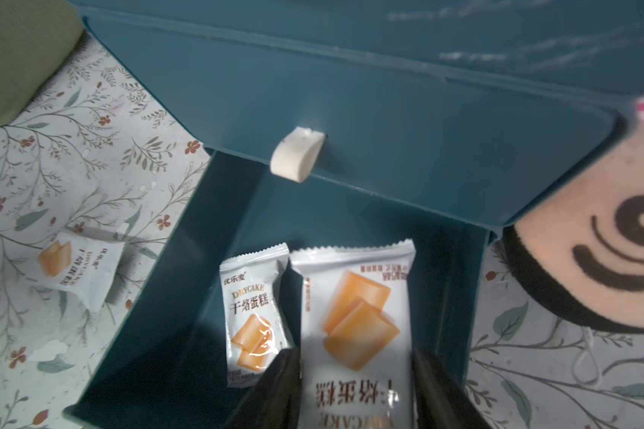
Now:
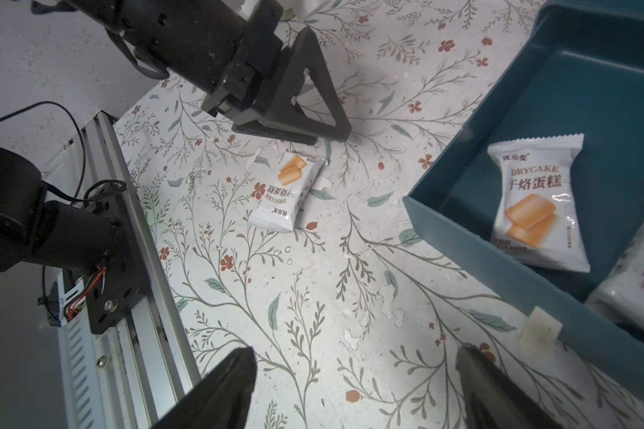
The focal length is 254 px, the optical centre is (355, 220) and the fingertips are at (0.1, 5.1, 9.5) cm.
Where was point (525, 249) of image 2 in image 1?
[253, 375]
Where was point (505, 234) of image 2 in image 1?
[236, 363]
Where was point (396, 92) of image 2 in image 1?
[143, 208]
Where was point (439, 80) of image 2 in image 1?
[187, 187]
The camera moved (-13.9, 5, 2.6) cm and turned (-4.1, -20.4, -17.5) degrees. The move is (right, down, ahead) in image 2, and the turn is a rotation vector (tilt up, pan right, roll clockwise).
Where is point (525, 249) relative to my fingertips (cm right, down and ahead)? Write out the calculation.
Match in image 1: (253, 375)
Lens distortion: small
With the camera's turn undone = (253, 375) rotated by (4.1, 20.4, 17.5) degrees = (316, 318)
Shift in x = 316 − 525 = -209 px
Pixels from centre = 316 − 355 = -39 px
Depth = (focal length × move right − pixels from centre × move ahead) / shift = (254 × (-13.9) − (-39) × 2.6) / (-209) = (-3530.6 − (-101.4)) / (-209) = -3429.2 / (-209) = 16.4 cm
Right of the camera = (x − centre x) × depth / focal length = (525 − 355) × 16.4 / 254 = 11.0 cm
Down from the camera = (y − centre y) × depth / focal length = (249 − 220) × 16.4 / 254 = 1.9 cm
From the fingertips = (right, down, depth) − fingertips = (11.0, 1.9, 16.4) − (0.1, 5.1, 9.5) = (10.9, -3.2, 6.9) cm
Between the fingers? no
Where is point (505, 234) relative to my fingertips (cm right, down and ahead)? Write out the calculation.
Match in image 1: (236, 363)
Lens distortion: small
With the camera's turn undone = (236, 363) rotated by (4.1, 20.4, 17.5) degrees = (306, 302)
Shift in x = 306 − 505 = -199 px
Pixels from centre = 306 − 355 = -49 px
Depth = (focal length × move right − pixels from centre × move ahead) / shift = (254 × (-13.9) − (-49) × 2.6) / (-199) = (-3530.6 − (-127.4)) / (-199) = -3403.2 / (-199) = 17.1 cm
Right of the camera = (x − centre x) × depth / focal length = (505 − 355) × 17.1 / 254 = 10.1 cm
Down from the camera = (y − centre y) × depth / focal length = (234 − 220) × 17.1 / 254 = 0.9 cm
From the fingertips = (right, down, depth) − fingertips = (10.1, 0.9, 17.1) − (0.1, 5.1, 9.5) = (10.0, -4.2, 7.6) cm
Between the fingers? no
